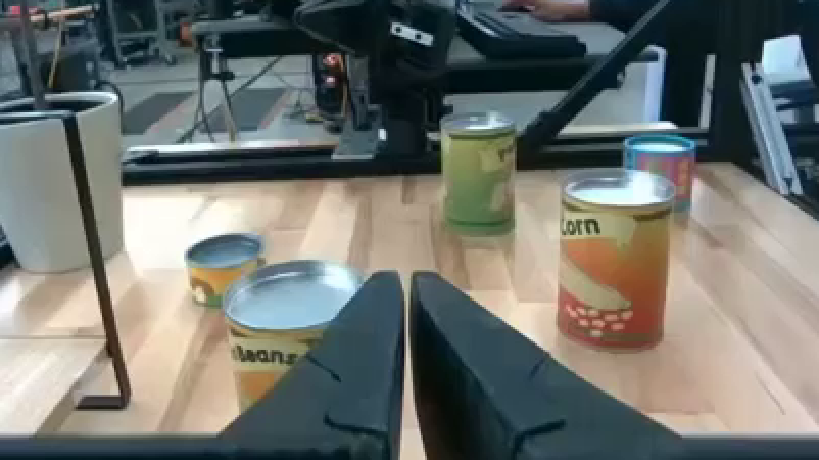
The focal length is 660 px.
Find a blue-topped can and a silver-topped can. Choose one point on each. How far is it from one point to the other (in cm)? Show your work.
Blue-topped can: pixel (658, 154), depth ≈ 60.5 cm
Silver-topped can: pixel (476, 135), depth ≈ 57.1 cm
Offset in the image plane ≈ 17.5 cm
Depth offset = 60.5 - 57.1 = 3.4 cm
Distance = √(offset in the image plane² + depth offset²) = √(17.5² + 3.4²) = 17.8 cm
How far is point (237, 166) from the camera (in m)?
0.802
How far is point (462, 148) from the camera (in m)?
0.578
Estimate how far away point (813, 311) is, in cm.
43.9
